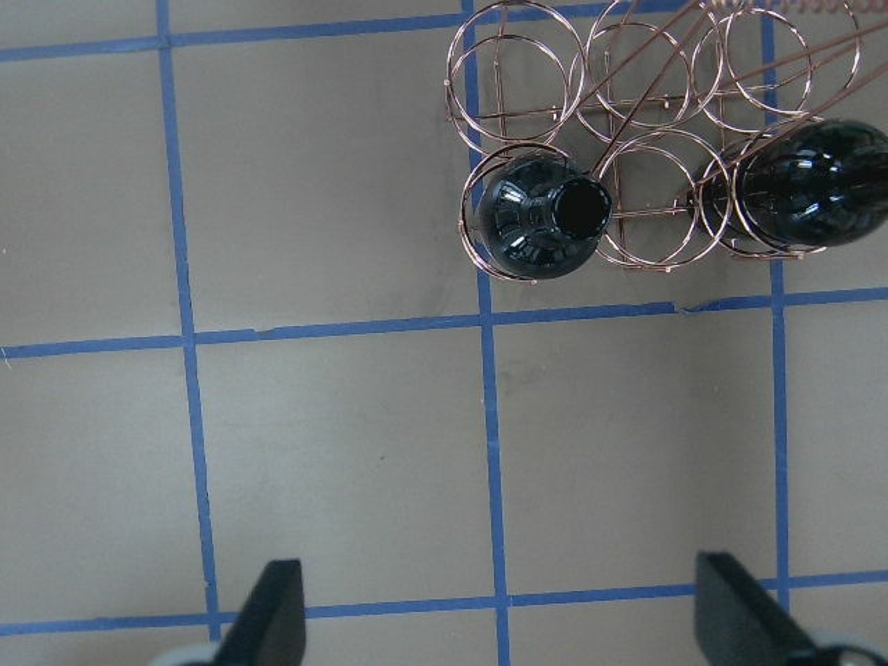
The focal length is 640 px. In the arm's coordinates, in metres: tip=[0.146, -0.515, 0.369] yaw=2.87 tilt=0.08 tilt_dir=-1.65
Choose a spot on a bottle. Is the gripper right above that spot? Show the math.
Bottle: at (544, 214)
Going straight down, the gripper lands at: (470, 395)
Offset right in the image ≈ 0.029 m
Offset up in the image ≈ 0.107 m
Image right, in the arm's axes = (cos(yaw), sin(yaw)) = (cos(2.87), sin(2.87)) = (-0.963, 0.268)
Image up, in the arm's axes = (-sin(yaw), cos(yaw)) = (-0.268, -0.963)
Move = offset right * image right + offset up * image up = 0.029 * (-0.963, 0.268) + 0.107 * (-0.268, -0.963) = (-0.057, -0.095) m
New position = tip + move = (0.146, -0.515) + (-0.057, -0.095) = (0.089, -0.610) m
Distance to move = sqrt((-0.057)^2 + (-0.095)^2) = 0.111 m
Lined up (within 0.02 m)? 0.111 >= 0.02, so no
